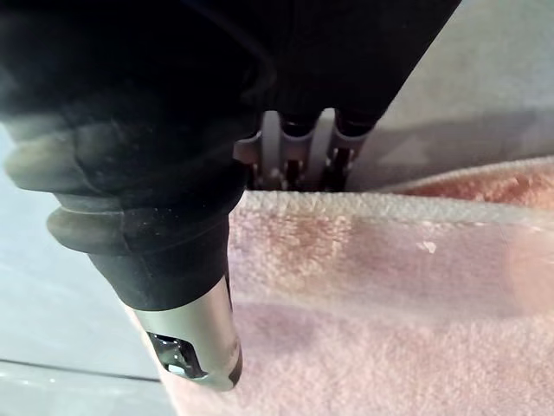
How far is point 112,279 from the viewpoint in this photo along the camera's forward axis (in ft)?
0.20

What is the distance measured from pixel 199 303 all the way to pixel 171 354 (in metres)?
0.02

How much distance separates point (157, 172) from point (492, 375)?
219 mm

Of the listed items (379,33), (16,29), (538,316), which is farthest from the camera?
(538,316)

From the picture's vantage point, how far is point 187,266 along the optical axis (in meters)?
0.06

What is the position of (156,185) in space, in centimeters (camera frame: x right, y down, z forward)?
(-2.2, -0.6, 5.1)

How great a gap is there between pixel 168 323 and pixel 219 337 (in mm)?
19

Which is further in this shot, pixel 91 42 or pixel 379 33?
pixel 379 33

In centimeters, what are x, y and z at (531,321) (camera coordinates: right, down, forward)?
(14.9, 5.9, 14.7)

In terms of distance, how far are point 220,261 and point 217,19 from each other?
0.05 meters

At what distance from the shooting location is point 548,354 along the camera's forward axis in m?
0.14

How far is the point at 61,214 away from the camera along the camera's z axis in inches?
2.18

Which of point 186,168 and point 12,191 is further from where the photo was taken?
point 12,191

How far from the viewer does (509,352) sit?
153mm

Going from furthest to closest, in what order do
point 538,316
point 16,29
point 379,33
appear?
point 538,316
point 379,33
point 16,29

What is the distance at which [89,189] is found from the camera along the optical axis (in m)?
0.05

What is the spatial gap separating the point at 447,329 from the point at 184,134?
0.18m

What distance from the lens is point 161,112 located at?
4.4 centimetres

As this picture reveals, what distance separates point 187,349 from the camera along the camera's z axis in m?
0.08

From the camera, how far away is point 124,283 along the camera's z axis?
61 millimetres

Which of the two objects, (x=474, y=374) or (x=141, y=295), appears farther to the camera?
(x=474, y=374)

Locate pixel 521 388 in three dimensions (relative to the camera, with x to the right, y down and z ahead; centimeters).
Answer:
(15.7, 10.6, 15.8)
